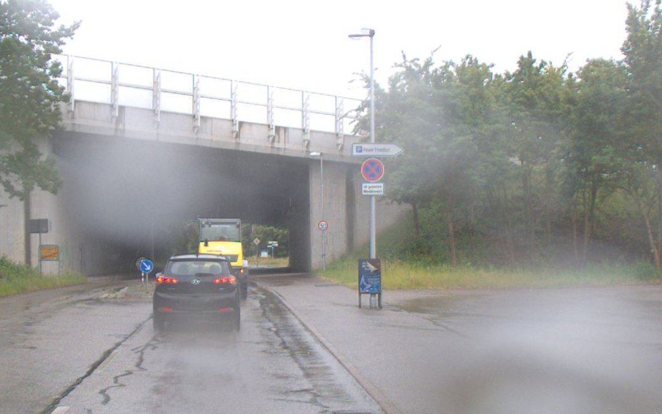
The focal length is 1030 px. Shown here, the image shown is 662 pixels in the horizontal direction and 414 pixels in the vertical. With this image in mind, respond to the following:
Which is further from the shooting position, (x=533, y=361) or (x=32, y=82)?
(x=32, y=82)

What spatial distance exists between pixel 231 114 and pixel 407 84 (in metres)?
10.1

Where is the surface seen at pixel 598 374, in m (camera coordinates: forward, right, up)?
(13.45, 3.38, -2.03)

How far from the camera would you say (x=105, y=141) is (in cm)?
5572

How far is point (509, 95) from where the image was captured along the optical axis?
5748cm

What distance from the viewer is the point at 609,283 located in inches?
1555

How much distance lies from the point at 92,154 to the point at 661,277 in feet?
106

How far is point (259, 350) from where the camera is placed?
15.8 meters

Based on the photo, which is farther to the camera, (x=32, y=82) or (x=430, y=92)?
(x=430, y=92)

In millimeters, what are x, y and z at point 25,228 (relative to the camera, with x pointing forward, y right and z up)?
(51681, -15575, -1042)

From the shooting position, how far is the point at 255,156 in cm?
6165

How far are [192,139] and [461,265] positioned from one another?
17.4m

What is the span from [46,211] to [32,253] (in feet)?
7.22

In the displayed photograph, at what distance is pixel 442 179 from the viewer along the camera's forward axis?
52186 millimetres

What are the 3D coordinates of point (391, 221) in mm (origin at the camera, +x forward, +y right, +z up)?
(66724, 3854, -927)

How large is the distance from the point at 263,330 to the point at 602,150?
2497 cm

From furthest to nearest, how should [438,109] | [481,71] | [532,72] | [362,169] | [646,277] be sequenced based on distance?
[481,71], [532,72], [438,109], [646,277], [362,169]

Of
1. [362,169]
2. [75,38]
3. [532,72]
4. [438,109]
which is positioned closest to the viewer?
[362,169]

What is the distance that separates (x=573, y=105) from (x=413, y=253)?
773 inches

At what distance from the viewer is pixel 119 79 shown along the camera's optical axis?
54.1 metres

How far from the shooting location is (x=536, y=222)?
208 ft

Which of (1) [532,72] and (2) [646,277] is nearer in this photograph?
(2) [646,277]

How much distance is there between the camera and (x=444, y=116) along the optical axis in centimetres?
4815
